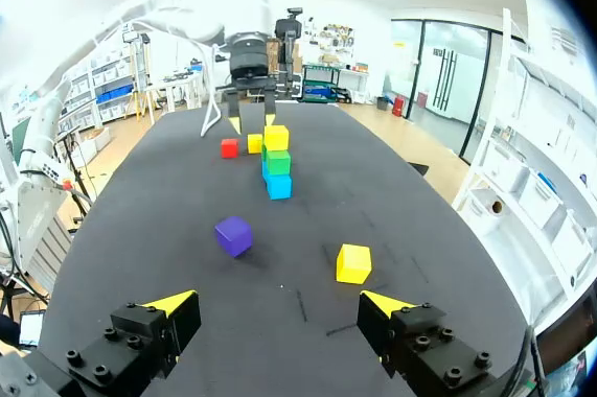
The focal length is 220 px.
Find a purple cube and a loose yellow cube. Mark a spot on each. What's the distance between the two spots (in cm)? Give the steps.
Purple cube: at (233, 235), depth ≈ 22.6 cm
Loose yellow cube: at (353, 263), depth ≈ 20.7 cm
Gap in the image plane ≈ 12.4 cm
Depth gap = 22.6 - 20.7 = 1.9 cm
Distance = sqrt(gap in the image plane^2 + depth gap^2) = sqrt(12.4^2 + 1.9^2) = 12.5 cm
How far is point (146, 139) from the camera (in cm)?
49.6
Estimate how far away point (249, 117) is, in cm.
60.7
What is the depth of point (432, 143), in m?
2.696
